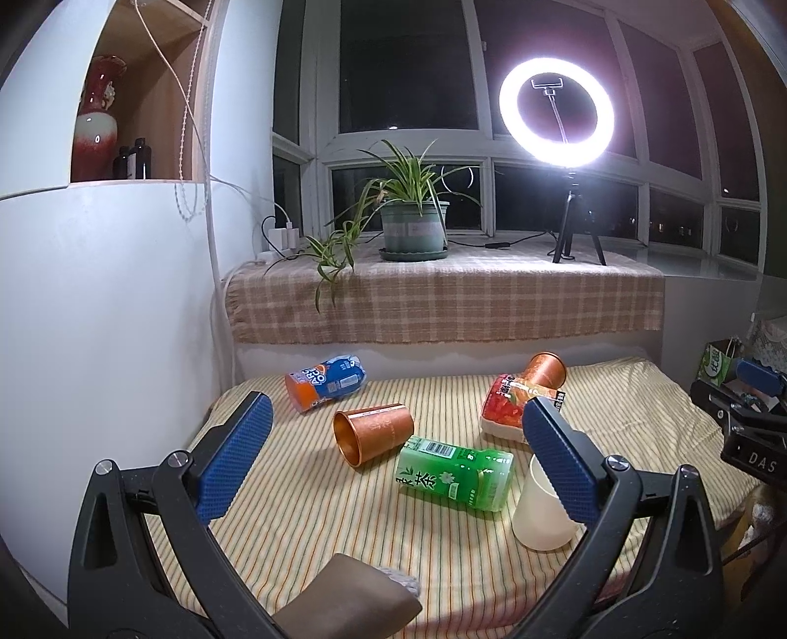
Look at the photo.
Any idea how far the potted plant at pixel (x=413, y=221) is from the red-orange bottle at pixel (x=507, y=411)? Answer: ~38.2 centimetres.
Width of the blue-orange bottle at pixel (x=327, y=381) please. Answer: ~5.9 centimetres.
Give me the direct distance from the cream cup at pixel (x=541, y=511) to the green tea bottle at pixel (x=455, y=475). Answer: ~9.3 centimetres.
